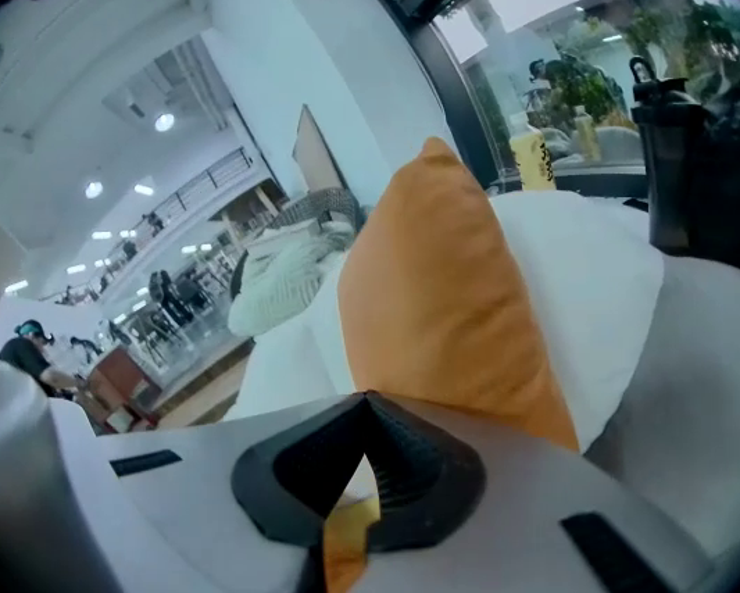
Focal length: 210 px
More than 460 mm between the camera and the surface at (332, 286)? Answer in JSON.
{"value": false}
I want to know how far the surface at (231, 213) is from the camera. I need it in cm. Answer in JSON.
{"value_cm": 144.4}
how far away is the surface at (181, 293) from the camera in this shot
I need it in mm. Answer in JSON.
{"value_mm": 3463}
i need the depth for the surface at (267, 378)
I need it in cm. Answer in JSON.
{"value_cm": 34.6}
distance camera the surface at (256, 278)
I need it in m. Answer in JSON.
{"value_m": 0.563}
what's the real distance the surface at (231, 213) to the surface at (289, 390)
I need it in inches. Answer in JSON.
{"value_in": 67.5}
